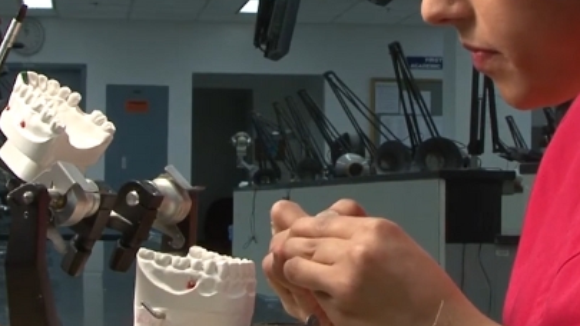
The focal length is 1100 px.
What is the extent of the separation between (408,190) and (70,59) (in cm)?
868

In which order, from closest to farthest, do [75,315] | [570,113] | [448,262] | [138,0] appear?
[570,113] → [75,315] → [448,262] → [138,0]

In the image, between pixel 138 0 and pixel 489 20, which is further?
pixel 138 0

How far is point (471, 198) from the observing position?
437 centimetres

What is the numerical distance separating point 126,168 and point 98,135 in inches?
478

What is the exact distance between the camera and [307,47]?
1294cm

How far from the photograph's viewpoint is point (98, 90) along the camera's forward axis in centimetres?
1275

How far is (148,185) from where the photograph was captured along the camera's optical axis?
2.18ft

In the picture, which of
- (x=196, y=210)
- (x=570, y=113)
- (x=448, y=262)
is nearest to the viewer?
(x=196, y=210)

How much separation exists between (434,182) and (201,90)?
10.1 m

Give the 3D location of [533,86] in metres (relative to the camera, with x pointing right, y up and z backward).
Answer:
(0.16, 0.05, -0.71)

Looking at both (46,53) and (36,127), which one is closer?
(36,127)

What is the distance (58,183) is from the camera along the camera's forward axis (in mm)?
613

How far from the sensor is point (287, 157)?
30.9 feet

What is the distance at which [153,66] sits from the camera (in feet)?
41.9

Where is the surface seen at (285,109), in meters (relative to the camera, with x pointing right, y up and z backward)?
(-0.05, 0.66, -13.42)

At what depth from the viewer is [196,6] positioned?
1163cm

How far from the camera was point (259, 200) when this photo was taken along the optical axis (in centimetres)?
754

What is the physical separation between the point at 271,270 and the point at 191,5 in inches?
432

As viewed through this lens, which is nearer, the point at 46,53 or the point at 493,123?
the point at 493,123

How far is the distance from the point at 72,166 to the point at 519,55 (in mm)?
284

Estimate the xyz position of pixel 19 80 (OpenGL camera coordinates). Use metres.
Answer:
(-0.16, 0.05, -0.65)

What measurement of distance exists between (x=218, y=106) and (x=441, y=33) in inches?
141
